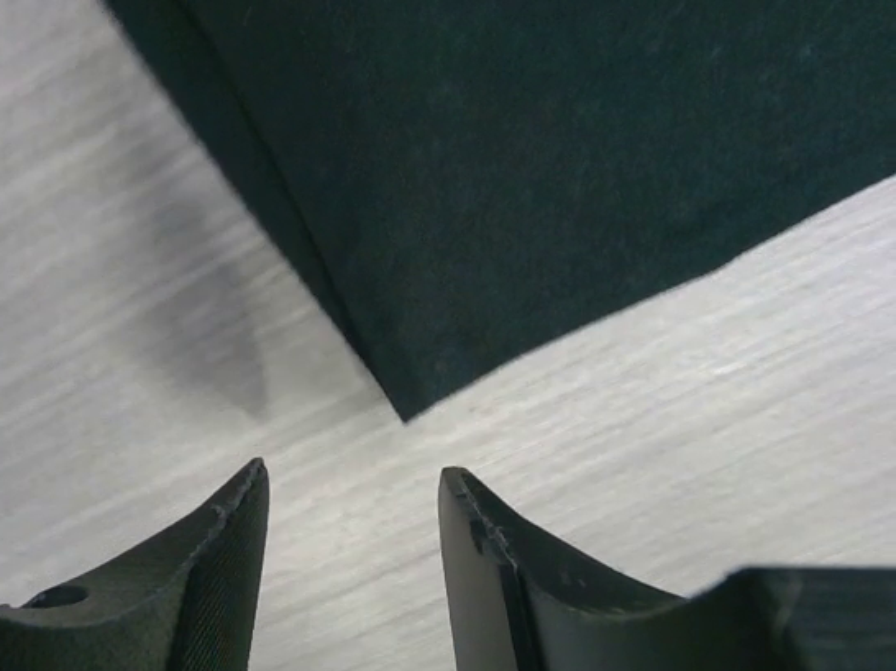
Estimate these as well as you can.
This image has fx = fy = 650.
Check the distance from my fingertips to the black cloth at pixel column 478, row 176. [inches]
2.8 inches.

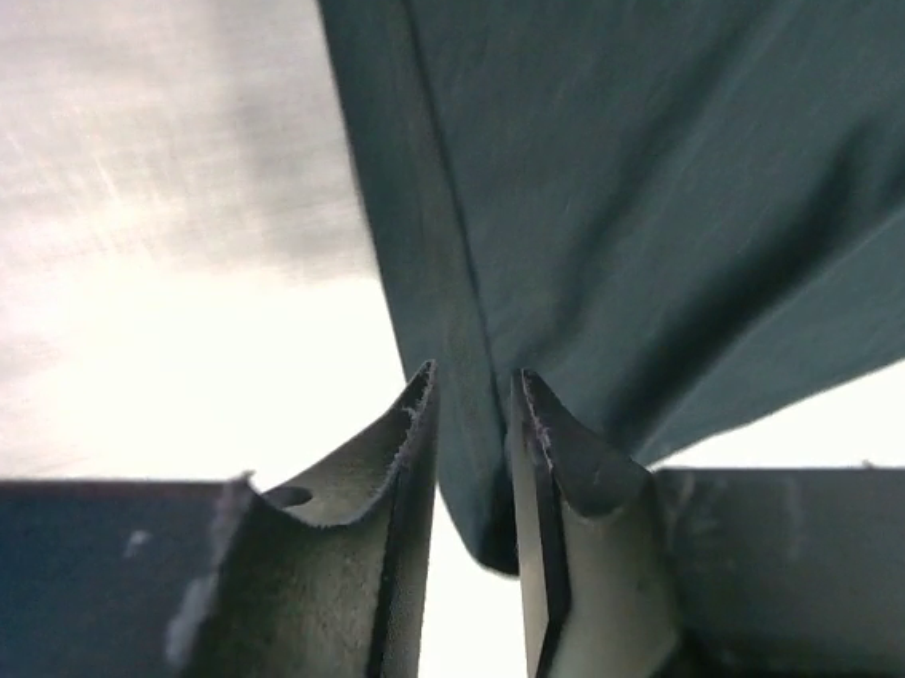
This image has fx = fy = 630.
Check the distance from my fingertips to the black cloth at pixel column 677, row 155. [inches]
3.5 inches.

